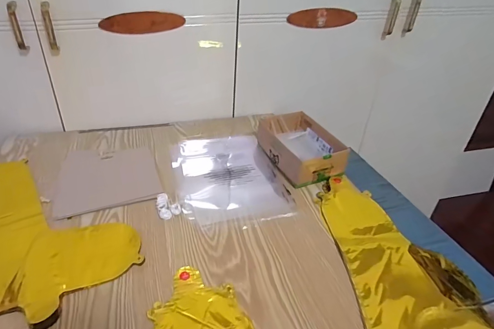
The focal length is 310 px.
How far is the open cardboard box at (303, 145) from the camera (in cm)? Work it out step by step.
Endpoints: (262, 118), (335, 175)
Physical span ≈ 21.0 cm
Apparent span = √((335 − 262)² + (175 − 118)²) = 93 px
Distance from the camera = focal length × physical span / apparent span = 310 × 21.0 / 93 = 70.0 cm
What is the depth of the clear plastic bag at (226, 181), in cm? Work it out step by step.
Endpoints: (178, 201), (295, 201)
Physical span ≈ 24.9 cm
Apparent span = 295 − 178 = 117 px
Distance from the camera = focal length × physical span / apparent span = 310 × 24.9 / 117 = 66.0 cm
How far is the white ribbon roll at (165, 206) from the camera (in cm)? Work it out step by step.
Endpoints: (160, 193), (166, 219)
Physical span ≈ 5.0 cm
Apparent span = √((166 − 160)² + (219 − 193)²) = 27 px
Distance from the camera = focal length × physical span / apparent span = 310 × 5.0 / 27 = 57.4 cm
